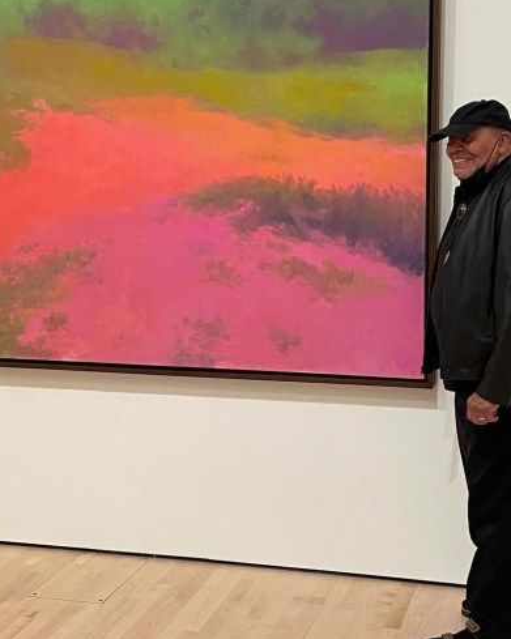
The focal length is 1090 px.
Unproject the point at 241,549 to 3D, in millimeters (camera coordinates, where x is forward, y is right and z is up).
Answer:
(3535, -46, -742)

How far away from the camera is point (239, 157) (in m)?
3.33

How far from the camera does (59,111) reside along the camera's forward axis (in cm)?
346

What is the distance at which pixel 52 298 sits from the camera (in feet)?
11.7

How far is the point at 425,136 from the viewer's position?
3164mm

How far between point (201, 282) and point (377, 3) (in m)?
0.99

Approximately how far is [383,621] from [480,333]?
0.92m

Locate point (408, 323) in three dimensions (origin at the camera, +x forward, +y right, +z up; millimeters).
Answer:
(3278, 459, -12)

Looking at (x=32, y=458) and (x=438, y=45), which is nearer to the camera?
(x=438, y=45)

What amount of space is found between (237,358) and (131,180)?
0.65m

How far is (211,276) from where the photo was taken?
341 centimetres

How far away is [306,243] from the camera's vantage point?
332cm

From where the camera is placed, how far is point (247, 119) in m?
3.31

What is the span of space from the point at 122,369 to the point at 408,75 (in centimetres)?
129

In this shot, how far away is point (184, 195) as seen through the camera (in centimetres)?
339

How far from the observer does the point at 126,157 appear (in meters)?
3.42

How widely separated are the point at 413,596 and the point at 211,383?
90 centimetres

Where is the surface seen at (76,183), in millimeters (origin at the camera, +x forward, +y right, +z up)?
(3479, -572, 434)

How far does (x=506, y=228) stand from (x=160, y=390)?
134cm
